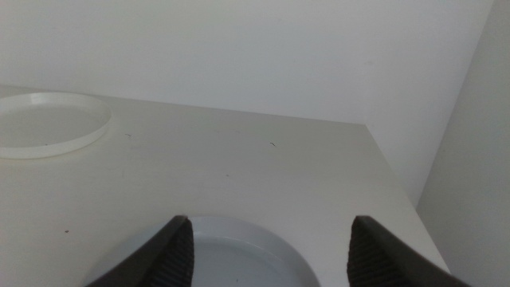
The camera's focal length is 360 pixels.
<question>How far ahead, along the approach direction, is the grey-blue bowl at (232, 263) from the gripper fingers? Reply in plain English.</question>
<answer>The axial distance from the jaws to the grey-blue bowl at (232, 263) is 16.5 cm.</answer>
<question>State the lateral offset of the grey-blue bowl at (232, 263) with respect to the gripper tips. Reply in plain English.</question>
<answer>For the fingers to line up with the grey-blue bowl at (232, 263), the hand should shift 2.8 cm to the left.</answer>
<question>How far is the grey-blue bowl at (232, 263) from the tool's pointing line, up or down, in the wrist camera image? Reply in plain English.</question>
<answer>In the gripper's frame, the grey-blue bowl at (232, 263)'s up/down displacement from the approach line is 14.2 cm down.</answer>
